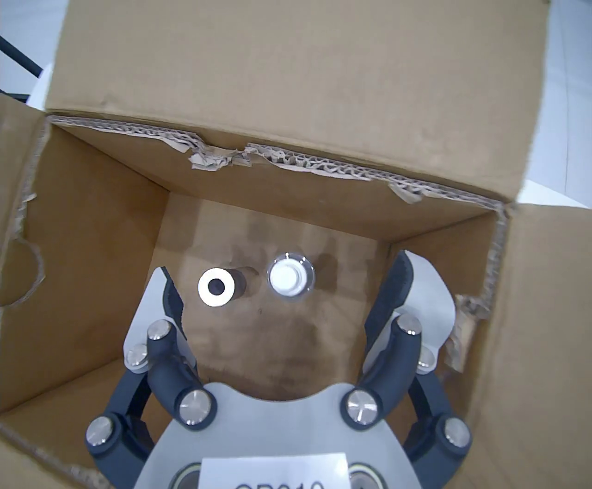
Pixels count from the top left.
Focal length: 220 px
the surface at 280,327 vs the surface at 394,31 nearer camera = surface at 394,31
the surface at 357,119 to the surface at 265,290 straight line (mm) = 211
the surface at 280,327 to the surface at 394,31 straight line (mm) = 274
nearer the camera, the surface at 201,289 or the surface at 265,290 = surface at 201,289
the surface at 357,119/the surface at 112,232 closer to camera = surface at 357,119
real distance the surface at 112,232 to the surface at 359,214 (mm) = 244
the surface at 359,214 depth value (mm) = 187
